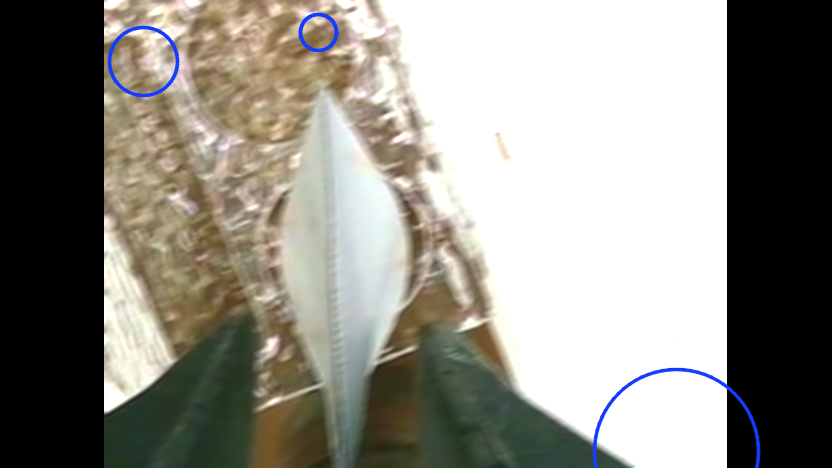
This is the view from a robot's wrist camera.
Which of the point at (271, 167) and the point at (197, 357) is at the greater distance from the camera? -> The point at (271, 167)
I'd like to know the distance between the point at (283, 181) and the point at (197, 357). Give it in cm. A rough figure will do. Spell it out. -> Eight centimetres
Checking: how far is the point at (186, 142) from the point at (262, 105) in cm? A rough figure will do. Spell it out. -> Two centimetres
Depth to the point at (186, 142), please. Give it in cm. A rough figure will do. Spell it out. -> Twenty centimetres
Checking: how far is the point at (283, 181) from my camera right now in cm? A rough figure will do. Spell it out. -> Twenty centimetres
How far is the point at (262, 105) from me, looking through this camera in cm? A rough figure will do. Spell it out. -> Twenty centimetres
